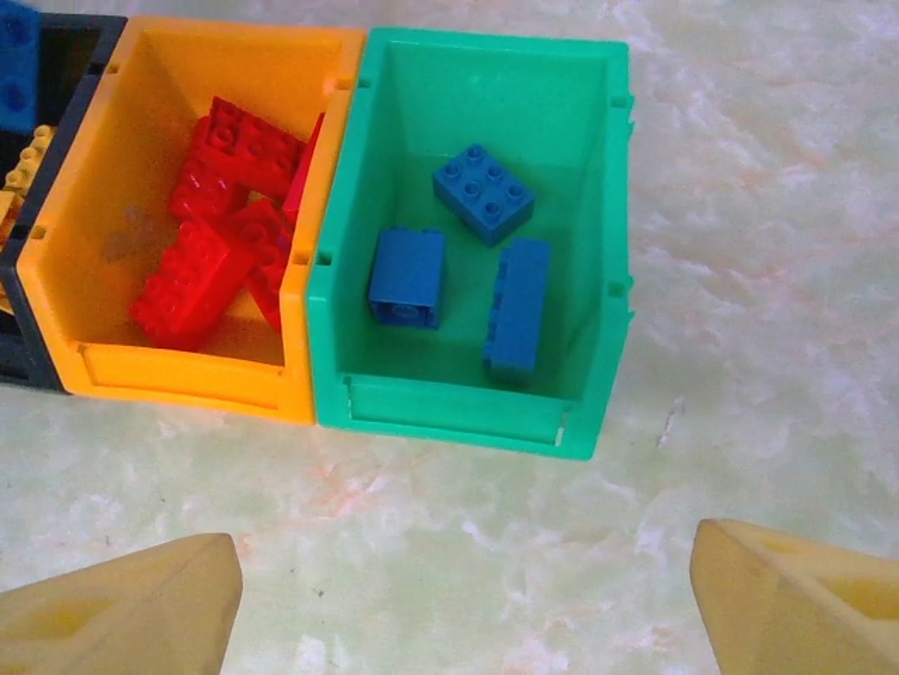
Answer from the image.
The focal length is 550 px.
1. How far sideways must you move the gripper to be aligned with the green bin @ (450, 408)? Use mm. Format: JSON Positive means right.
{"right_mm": -3}
